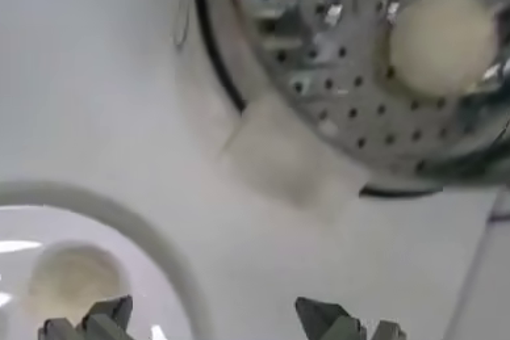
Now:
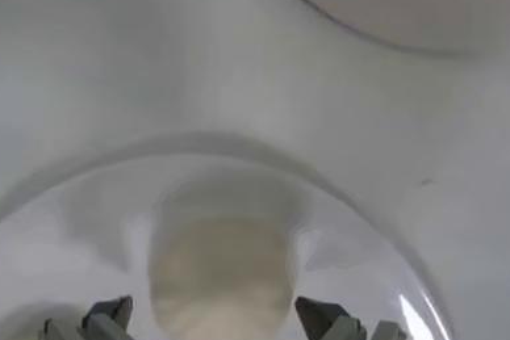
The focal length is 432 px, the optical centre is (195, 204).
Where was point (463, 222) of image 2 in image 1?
[243, 298]
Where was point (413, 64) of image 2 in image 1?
[252, 190]
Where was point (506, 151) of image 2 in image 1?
[288, 263]
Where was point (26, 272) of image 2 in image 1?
out of view
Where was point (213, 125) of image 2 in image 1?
[109, 190]
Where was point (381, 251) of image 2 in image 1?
[180, 301]
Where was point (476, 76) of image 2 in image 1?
[289, 210]
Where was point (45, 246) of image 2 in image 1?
out of view
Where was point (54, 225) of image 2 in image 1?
out of view
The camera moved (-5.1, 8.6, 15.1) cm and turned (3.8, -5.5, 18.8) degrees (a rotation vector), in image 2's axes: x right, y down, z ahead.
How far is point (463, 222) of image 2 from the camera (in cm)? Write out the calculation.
Match in image 1: (243, 298)
Lens distortion: small
Corrected for the turn = (243, 298) rotated by (-3.8, 5.5, -18.8) degrees = (320, 302)
Shift in x = 320 - 463 = -143 px
Pixels from centre = 320 - 195 = 125 px
Depth = (focal length * move right - pixels from centre * move ahead) / shift = (432 * (-5.1) - 125 * 15.1) / (-143) = (-2203.2 - 1887.5) / (-143) = -4090.7 / (-143) = 28.6 cm
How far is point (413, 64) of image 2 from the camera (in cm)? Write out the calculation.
Match in image 1: (252, 190)
Lens distortion: small
Corrected for the turn = (252, 190) rotated by (-3.8, 5.5, -18.8) degrees = (291, 193)
Shift in y = 193 - 64 = 129 px
Pixels from centre = 193 - 204 = -11 px
Depth = (focal length * move down - pixels from centre * move ahead) / shift = (432 * 8.6 - (-11) * 15.1) / 129 = (3715.2 - (-166.1)) / 129 = 3881.3 / 129 = 30.1 cm
